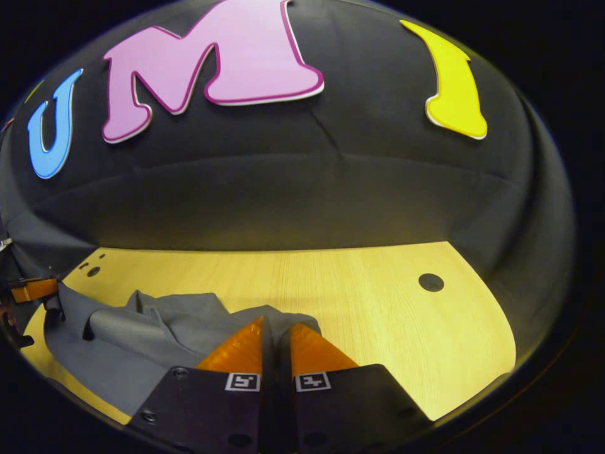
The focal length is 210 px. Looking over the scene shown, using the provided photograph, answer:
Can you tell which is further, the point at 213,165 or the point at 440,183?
the point at 440,183

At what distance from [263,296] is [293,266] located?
0.306 ft

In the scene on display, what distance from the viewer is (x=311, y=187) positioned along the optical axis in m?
0.311

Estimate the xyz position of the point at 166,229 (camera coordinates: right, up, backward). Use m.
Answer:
(-0.285, -0.005, -0.355)

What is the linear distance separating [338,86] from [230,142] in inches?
6.91

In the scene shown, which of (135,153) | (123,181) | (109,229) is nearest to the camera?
(135,153)

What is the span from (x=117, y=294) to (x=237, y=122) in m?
0.451

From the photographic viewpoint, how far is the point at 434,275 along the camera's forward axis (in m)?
0.325

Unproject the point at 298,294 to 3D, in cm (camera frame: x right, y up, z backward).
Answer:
(-0.4, -12.3, -31.2)

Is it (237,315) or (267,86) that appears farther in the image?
(237,315)

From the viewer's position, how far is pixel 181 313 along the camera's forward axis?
0.236 metres

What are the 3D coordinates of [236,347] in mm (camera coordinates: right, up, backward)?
(-35, -79, -93)

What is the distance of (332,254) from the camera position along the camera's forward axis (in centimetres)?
40.4

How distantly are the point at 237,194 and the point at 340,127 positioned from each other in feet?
0.644

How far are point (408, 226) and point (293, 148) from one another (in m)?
0.286

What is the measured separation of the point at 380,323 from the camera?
0.246 meters

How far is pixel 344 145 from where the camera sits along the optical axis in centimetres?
26.4

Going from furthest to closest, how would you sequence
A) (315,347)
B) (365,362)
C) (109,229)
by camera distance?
(109,229) > (365,362) > (315,347)

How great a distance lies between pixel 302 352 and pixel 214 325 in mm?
194

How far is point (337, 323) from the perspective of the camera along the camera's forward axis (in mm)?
255

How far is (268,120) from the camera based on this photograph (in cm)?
23.0

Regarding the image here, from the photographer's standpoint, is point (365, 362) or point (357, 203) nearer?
point (365, 362)

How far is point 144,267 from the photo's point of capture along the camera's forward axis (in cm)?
36.0
